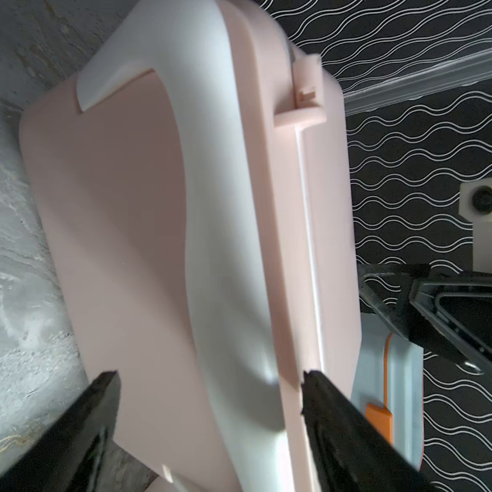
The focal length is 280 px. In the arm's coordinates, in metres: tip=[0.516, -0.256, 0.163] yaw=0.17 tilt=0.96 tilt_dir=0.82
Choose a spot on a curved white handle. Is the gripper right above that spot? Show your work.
Curved white handle: pixel (209, 212)
Spot straight below the gripper: (214, 389)
Gap right in the image ≈ -0.010 m
Gap up in the image ≈ 0.055 m
Image right, in the arm's axes = (cos(yaw), sin(yaw)) = (cos(0.17), sin(0.17)) = (0.986, 0.169)
Image up, in the arm's axes = (-sin(yaw), cos(yaw)) = (-0.169, 0.986)
Move = gap right × image right + gap up × image up = -0.010 × (0.986, 0.169) + 0.055 × (-0.169, 0.986) = (-0.019, 0.053) m
New position = tip + move = (0.516, -0.256) + (-0.019, 0.053) = (0.497, -0.203) m
Distance to move = √((-0.019)² + 0.053²) = 0.056 m
Lined up (within 0.02 m)? 0.056 ≥ 0.02, so no
